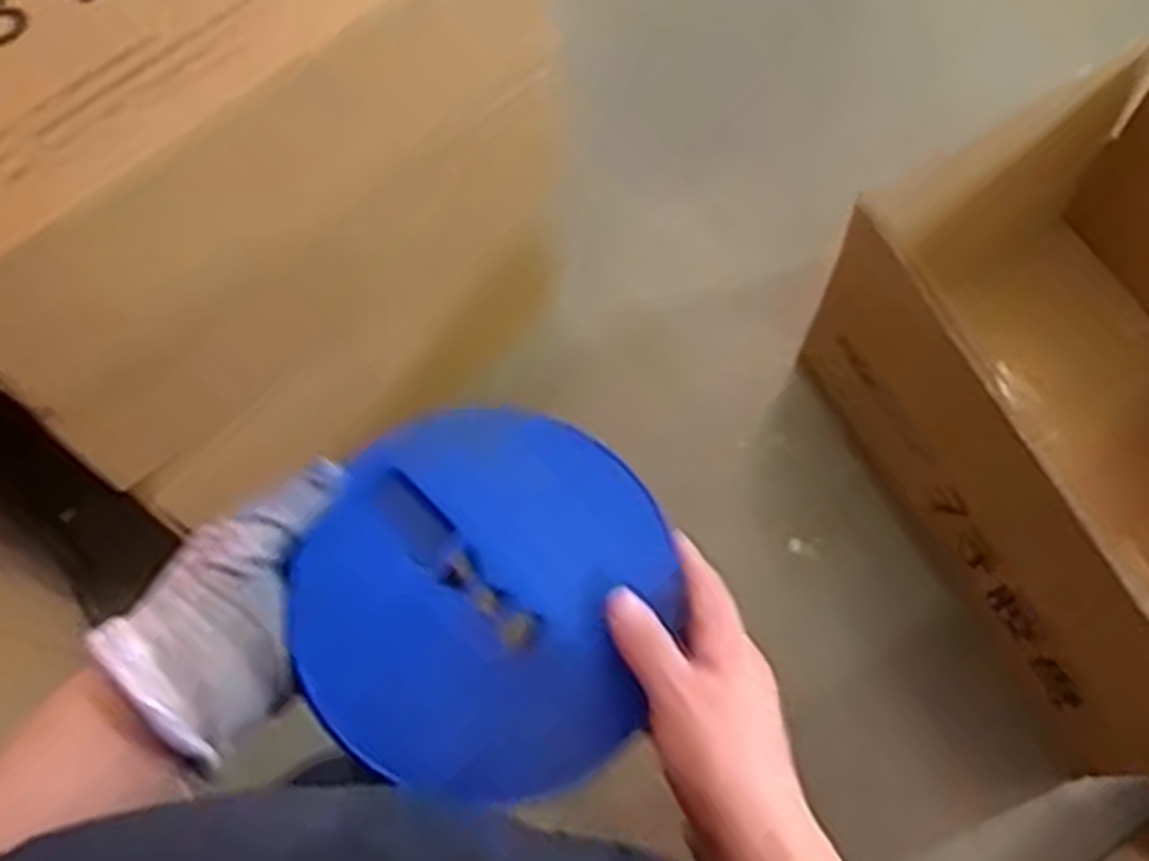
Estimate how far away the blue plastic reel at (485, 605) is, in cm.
52.4
